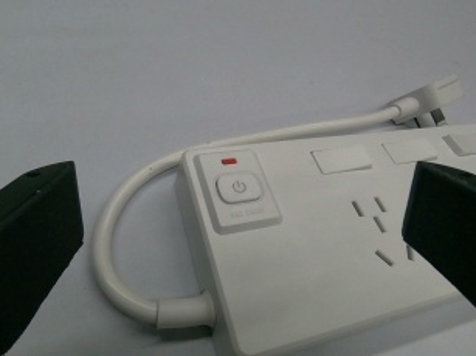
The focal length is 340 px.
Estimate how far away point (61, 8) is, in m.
0.236
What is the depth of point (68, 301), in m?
0.135
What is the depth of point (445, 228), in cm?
8.1
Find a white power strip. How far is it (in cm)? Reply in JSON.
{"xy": [310, 270], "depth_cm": 12.9}
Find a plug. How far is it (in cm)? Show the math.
Location: (438, 95)
Opposite edges: (394, 121), (463, 92)
Size in the image = √((463 − 394)² + (121 − 92)²) = 75 px
Real size ≈ 4.8 cm
Depth = focal length × real size / size in the image = 340 × 4.8 / 75 = 21.8 cm
